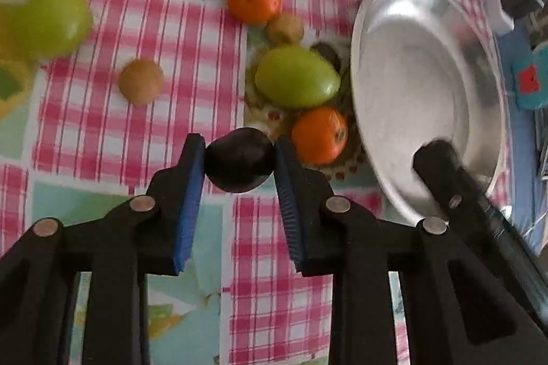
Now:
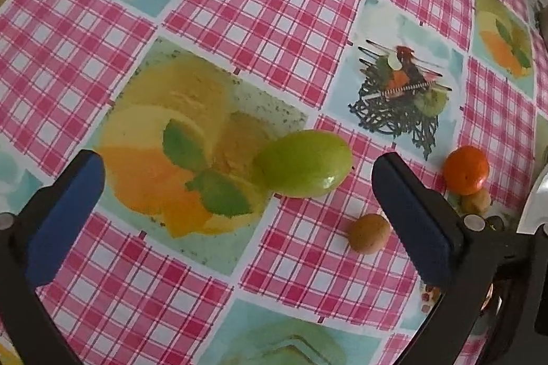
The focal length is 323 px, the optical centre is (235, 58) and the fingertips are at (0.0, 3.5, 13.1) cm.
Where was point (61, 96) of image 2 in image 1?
out of view
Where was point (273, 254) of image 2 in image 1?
[53, 126]
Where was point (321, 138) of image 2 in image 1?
out of view
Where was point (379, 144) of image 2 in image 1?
out of view
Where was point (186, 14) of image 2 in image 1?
out of view
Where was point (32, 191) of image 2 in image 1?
out of view
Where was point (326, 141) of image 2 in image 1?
out of view
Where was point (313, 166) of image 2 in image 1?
[52, 21]
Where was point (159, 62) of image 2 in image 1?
out of view
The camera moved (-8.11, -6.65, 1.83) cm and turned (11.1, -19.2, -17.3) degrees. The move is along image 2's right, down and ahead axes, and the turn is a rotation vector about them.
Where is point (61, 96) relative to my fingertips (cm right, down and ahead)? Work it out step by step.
In image 1: out of view, so can't triangulate
Estimated depth ≈ 18.5 cm
Right of the camera ≈ -11.1 cm
Down from the camera ≈ 2.5 cm
From the fingertips = (right, down, depth) - fingertips = (-11.1, 2.5, 18.5) - (0.0, 3.5, 13.1) = (-11.1, -1.0, 5.4) cm
Between the fingers? no
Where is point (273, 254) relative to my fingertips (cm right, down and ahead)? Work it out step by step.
In image 1: (53, 126)
Lens distortion: too large to triangulate
Estimated depth ≈ 16.2 cm
Right of the camera ≈ 2.2 cm
Down from the camera ≈ 11.5 cm
From the fingertips = (right, down, depth) - fingertips = (2.2, 11.5, 16.2) - (0.0, 3.5, 13.1) = (2.2, 8.0, 3.1) cm
Between the fingers? no
